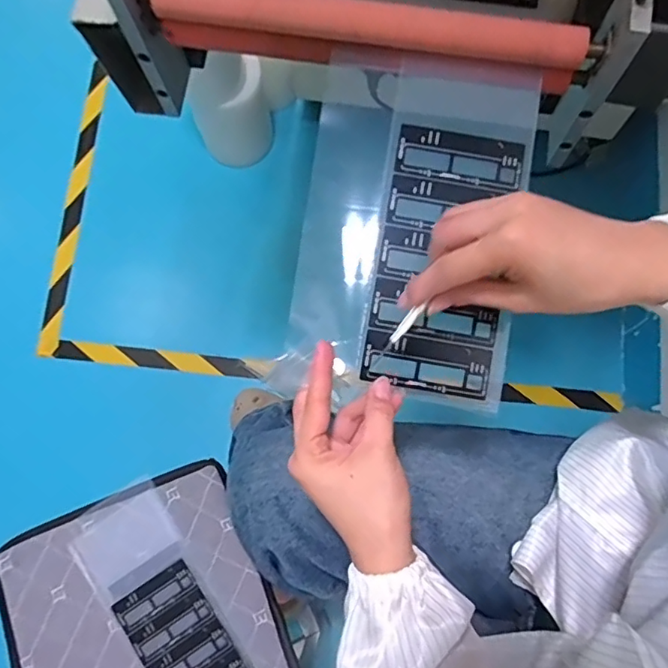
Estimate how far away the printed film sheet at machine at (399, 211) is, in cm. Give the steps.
Edges: (388, 74), (345, 401)
Real size ≈ 22.6 cm
Size in pixels = √((388 - 345)² + (401 - 74)²) = 330 px
Focal length ≈ 550 px
Distance from the camera = focal length · real size / size in pixels = 550 · 22.6 / 330 = 37.7 cm
